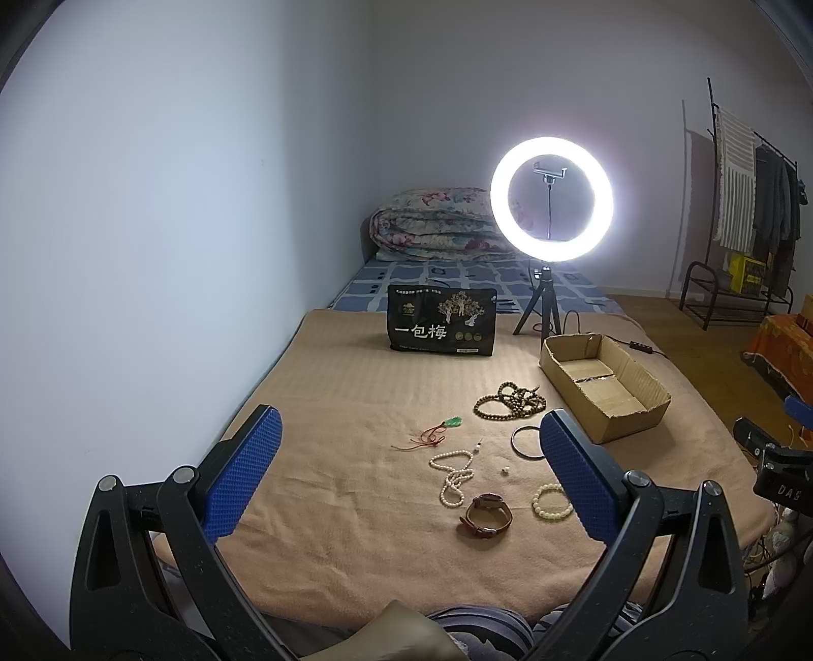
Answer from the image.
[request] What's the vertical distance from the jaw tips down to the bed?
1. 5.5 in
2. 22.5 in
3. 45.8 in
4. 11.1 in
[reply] 4.
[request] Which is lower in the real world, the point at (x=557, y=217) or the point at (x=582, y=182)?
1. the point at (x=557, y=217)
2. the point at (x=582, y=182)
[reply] 1.
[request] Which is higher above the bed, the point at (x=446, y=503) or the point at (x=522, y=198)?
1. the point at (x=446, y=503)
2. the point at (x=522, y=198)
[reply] 2.
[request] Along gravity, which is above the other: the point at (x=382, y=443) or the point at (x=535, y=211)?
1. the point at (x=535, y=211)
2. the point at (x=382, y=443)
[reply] 1.
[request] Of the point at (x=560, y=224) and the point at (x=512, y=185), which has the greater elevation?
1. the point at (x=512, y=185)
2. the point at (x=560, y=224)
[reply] 1.
